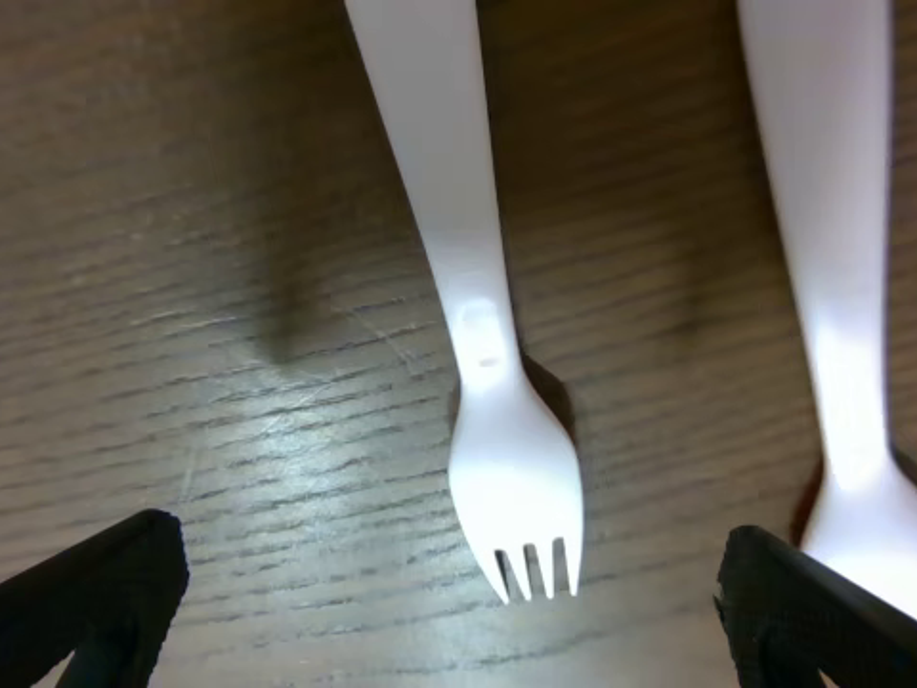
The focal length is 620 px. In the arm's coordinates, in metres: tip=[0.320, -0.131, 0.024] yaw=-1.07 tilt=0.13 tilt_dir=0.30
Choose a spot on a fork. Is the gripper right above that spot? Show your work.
Fork: at (514, 469)
Going straight down, the gripper lands at: (443, 467)
Error right in the image ≈ 0.014 m
Error up in the image ≈ 0.001 m
Image right, in the arm's axes = (cos(yaw), sin(yaw)) = (cos(-1.07), sin(-1.07)) = (0.480, -0.877)
Image up, in the arm's axes = (-sin(yaw), cos(yaw)) = (0.877, 0.480)
Move = error right × image right + error up × image up = 0.014 × (0.480, -0.877) + 0.001 × (0.877, 0.480) = (0.008, -0.012) m
New position = tip + move = (0.320, -0.131) + (0.008, -0.012) = (0.328, -0.143) m
Distance to move = √(0.008² + (-0.012)²) = 0.014 m
Lined up (within 0.02 m)? 0.014 < 0.02, so yes
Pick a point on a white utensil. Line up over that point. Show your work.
White utensil: at (879, 534)
Going straight down, the gripper lands at: (443, 467)
Error right in the image ≈ 0.092 m
Error up in the image ≈ -0.016 m
Image right, in the arm's axes = (cos(yaw), sin(yaw)) = (cos(-1.07), sin(-1.07)) = (0.480, -0.877)
Image up, in the arm's axes = (-sin(yaw), cos(yaw)) = (0.877, 0.480)
Move = error right × image right + error up × image up = 0.092 × (0.480, -0.877) + (-0.016) × (0.877, 0.480) = (0.030, -0.088) m
New position = tip + move = (0.320, -0.131) + (0.030, -0.088) = (0.350, -0.219) m
Distance to move = √(0.030² + (-0.088)²) = 0.093 m
Lined up to begin with (within 0.02 m)? 0.093 ≥ 0.02, so no
